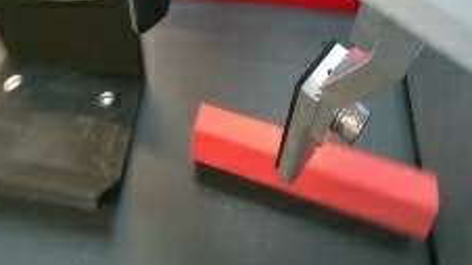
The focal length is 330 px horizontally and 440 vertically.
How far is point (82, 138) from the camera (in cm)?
23.4
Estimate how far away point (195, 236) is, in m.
0.211
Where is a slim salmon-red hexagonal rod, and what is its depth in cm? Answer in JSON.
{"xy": [395, 197], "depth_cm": 19.2}
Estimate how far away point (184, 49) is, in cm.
28.0
